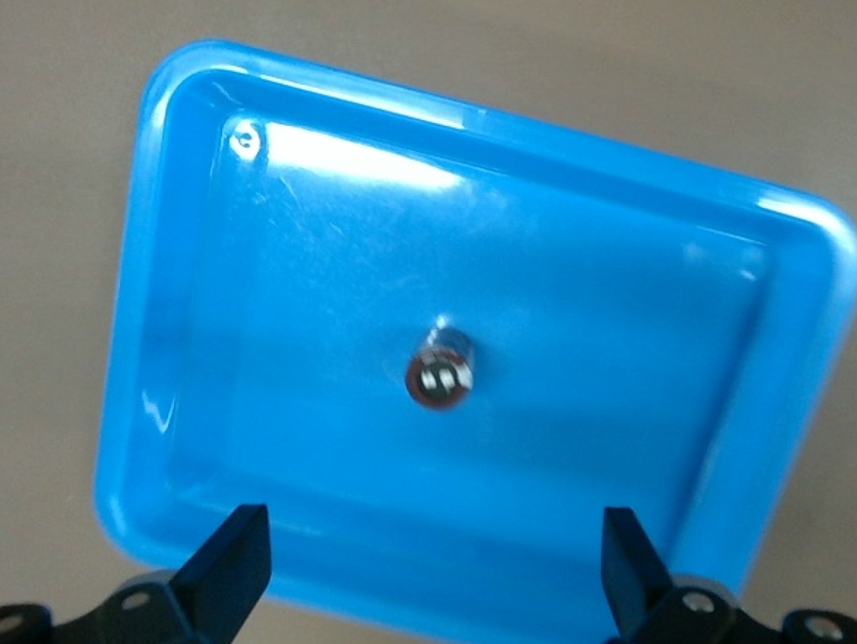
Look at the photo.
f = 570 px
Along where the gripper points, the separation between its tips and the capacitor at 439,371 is four inches.
